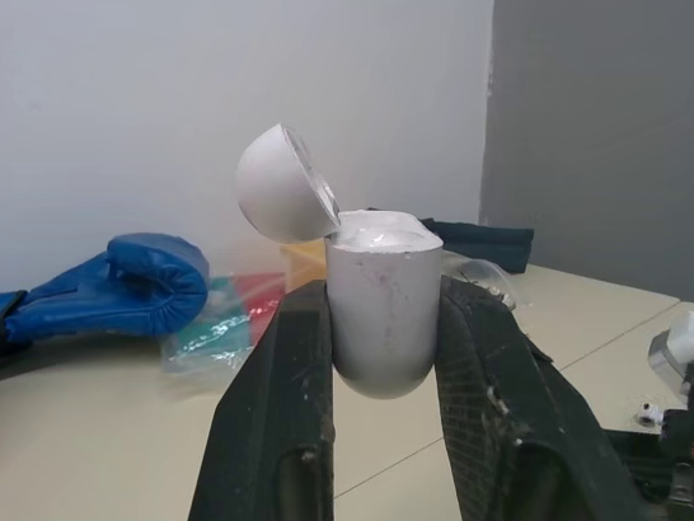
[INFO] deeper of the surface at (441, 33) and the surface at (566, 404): The surface at (441, 33)
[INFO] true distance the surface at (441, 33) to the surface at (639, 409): 71.2 centimeters
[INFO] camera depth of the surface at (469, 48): 91.2 centimeters
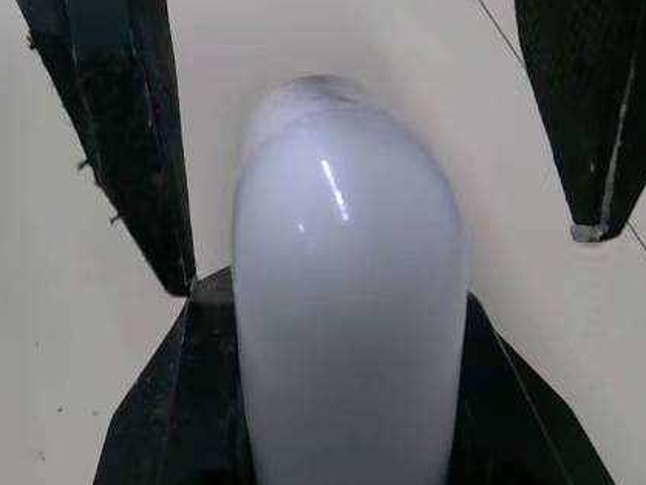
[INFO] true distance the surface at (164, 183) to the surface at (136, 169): 0.4 centimeters
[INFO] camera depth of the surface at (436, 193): 6.1 centimeters
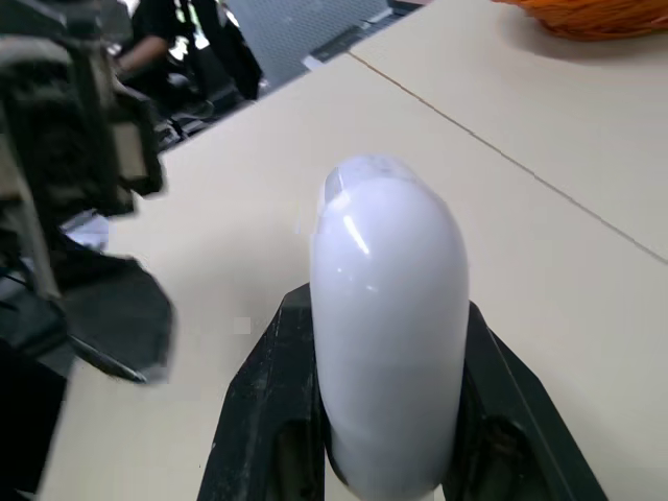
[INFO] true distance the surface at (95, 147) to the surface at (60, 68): 2.5 centimeters
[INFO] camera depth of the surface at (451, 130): 38.2 centimeters
